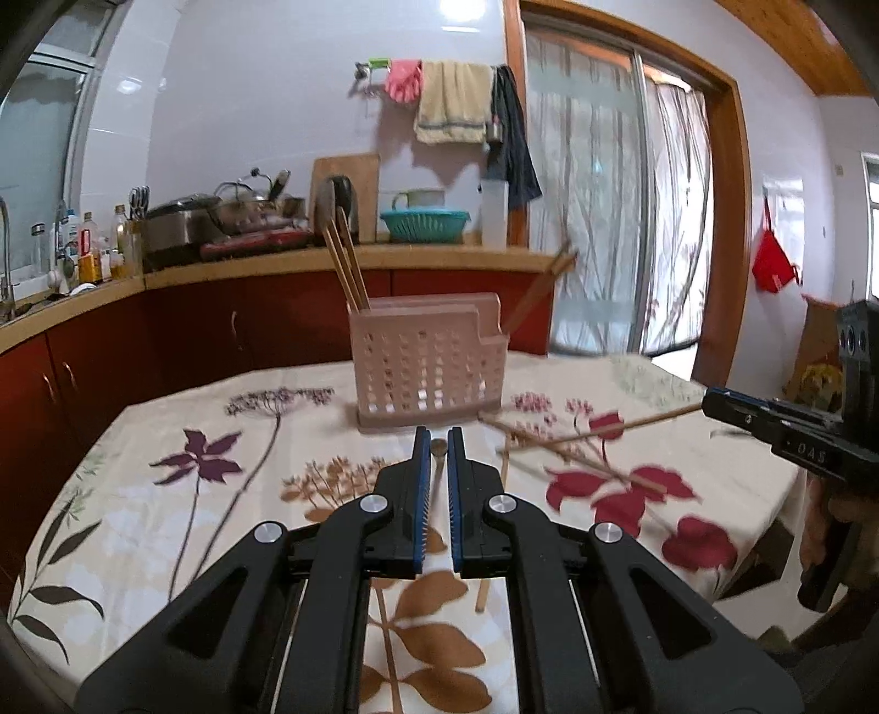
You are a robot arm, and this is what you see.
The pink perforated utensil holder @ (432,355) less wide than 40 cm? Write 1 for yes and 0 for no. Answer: 1
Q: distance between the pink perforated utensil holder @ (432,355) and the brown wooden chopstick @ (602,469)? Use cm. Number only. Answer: 22.1
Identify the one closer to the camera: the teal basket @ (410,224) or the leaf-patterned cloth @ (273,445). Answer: leaf-patterned cloth
